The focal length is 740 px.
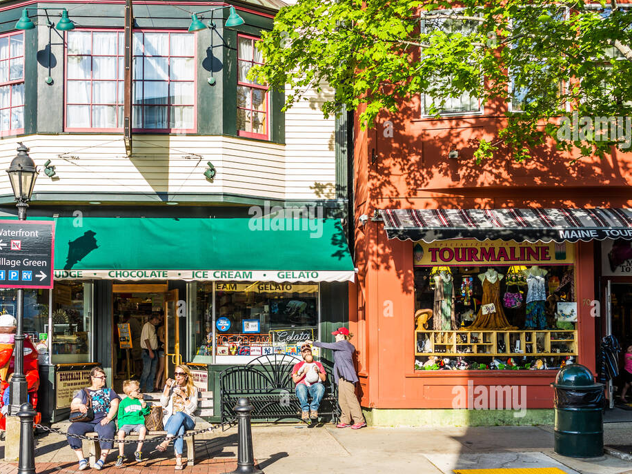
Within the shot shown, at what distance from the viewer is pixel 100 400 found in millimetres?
9729

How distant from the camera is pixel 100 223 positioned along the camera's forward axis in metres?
13.2

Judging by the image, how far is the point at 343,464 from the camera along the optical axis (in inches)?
393

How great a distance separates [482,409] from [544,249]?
10.2 feet

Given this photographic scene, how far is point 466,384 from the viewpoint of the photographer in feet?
42.8

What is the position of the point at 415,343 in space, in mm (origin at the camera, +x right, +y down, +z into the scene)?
(1764, 1911, 13189)

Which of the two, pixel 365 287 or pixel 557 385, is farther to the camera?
pixel 365 287

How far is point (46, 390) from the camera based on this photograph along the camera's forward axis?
12.9 meters

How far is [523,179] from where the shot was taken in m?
13.2

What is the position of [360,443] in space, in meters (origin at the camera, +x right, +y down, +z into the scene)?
(0.70, 3.25, 11.57)

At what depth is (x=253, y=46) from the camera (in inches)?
554

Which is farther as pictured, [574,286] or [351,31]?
[574,286]

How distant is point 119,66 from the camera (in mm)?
13498

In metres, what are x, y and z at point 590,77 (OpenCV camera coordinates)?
(3.59, -2.08, 9.84)

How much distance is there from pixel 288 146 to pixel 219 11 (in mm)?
2811

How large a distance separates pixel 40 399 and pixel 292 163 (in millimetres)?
6373

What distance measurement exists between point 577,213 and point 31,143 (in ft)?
32.1

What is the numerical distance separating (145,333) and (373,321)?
4.80 metres

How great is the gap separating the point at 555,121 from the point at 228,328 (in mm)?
7001

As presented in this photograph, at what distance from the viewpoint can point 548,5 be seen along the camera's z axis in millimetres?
10389
